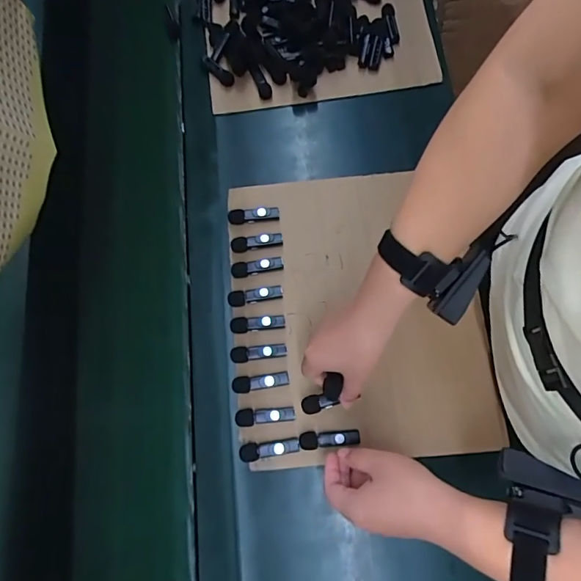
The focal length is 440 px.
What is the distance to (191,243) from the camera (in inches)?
24.59

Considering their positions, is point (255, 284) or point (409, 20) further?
point (409, 20)

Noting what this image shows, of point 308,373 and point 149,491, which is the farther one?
point 149,491

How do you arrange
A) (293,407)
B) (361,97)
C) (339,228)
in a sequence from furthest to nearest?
1. (361,97)
2. (339,228)
3. (293,407)

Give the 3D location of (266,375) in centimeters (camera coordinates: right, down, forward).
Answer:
(-2.7, 9.8, 50.9)

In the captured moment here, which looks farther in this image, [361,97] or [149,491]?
[361,97]

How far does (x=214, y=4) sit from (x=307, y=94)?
0.745 feet

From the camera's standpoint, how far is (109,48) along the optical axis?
0.76 metres

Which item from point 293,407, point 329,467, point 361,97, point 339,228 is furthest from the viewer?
point 361,97

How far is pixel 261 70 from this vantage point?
668 mm

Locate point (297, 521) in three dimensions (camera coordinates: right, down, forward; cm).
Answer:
(0.8, 27.3, 52.2)

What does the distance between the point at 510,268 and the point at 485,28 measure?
0.60 metres

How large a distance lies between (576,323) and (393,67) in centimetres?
52.7

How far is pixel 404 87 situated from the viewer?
0.66 meters

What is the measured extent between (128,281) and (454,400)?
0.45 m

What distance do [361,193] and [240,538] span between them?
1.457 feet

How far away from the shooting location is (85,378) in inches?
22.82

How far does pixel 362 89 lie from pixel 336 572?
64.7cm

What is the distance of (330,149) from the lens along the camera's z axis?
64.9cm

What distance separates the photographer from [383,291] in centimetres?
38.3

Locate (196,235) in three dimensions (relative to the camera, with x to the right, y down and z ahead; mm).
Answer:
(-133, -79, 628)

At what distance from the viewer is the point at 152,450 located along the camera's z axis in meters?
0.58

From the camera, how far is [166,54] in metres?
0.72
